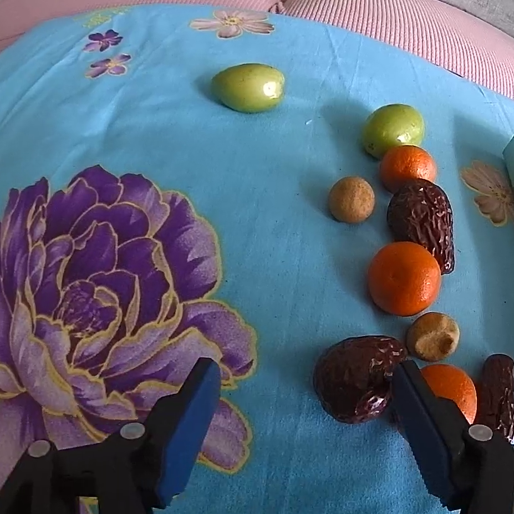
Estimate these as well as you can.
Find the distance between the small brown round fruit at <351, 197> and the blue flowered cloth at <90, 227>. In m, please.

0.137

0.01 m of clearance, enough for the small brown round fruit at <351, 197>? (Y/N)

N

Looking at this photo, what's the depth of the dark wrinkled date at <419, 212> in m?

0.170

